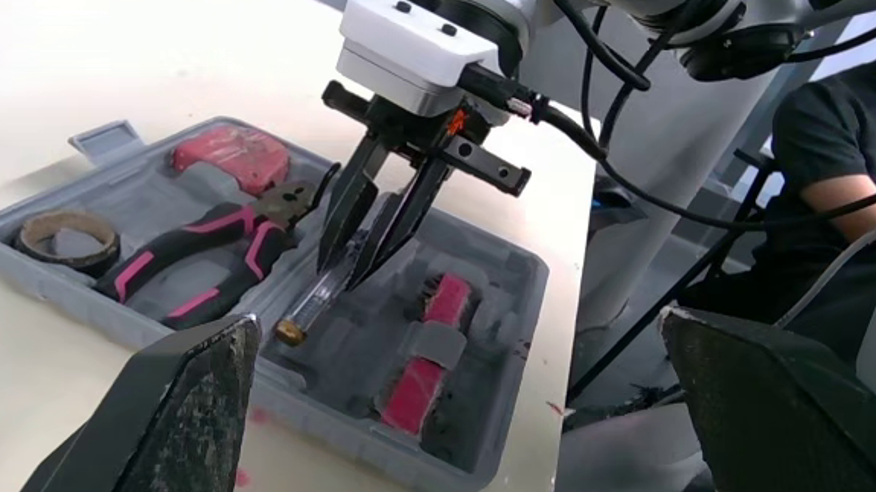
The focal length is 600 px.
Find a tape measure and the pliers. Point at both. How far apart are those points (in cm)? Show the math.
Tape measure: pixel (230, 153), depth ≈ 34.3 cm
Pliers: pixel (182, 242), depth ≈ 26.9 cm
Gap in the image plane ≈ 5.5 cm
Depth gap = 34.3 - 26.9 = 7.4 cm
Total distance = sqrt(gap in the image plane^2 + depth gap^2) = sqrt(5.5^2 + 7.4^2) = 9.2 cm
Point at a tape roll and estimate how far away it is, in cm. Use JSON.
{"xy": [69, 236], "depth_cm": 24.5}
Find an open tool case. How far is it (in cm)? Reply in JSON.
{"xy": [360, 430], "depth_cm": 21.7}
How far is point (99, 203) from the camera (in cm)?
27.9
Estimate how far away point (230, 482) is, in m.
0.088
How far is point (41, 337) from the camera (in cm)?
21.6
